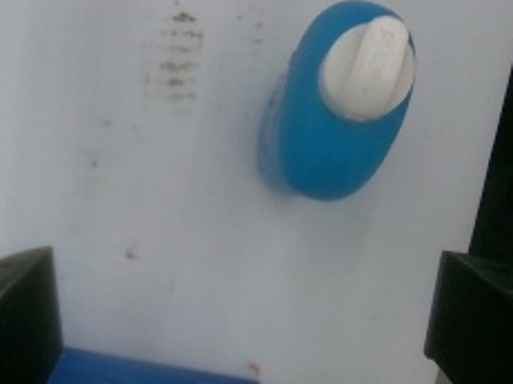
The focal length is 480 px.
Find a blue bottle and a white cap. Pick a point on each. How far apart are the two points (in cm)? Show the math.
Blue bottle: at (340, 98), depth ≈ 17.7 cm
White cap: at (367, 74), depth ≈ 16.7 cm
Offset in the image plane ≈ 0.8 cm
Depth offset = 17.7 − 16.7 = 1.0 cm
Distance = √(offset in the image plane² + depth offset²) = √(0.8² + 1.0²) = 1.3 cm
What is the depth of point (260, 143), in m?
0.362
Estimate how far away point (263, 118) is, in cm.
35.9
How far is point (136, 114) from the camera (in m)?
0.364
